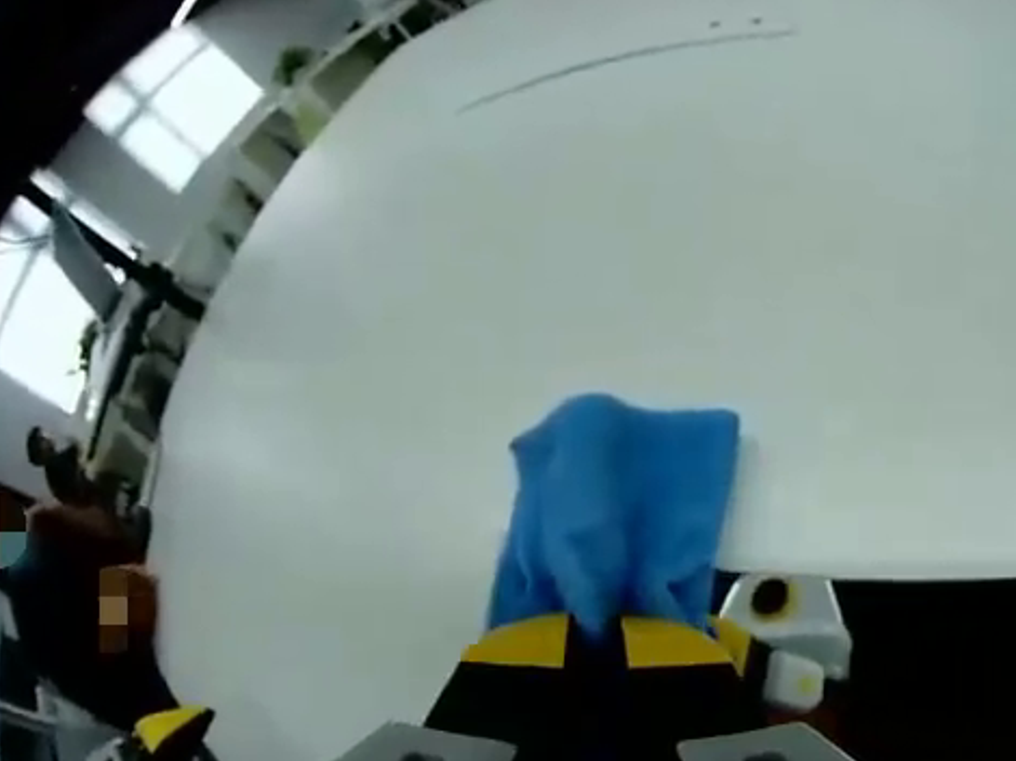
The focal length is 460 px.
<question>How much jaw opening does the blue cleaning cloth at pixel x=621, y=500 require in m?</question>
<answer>0.056 m</answer>
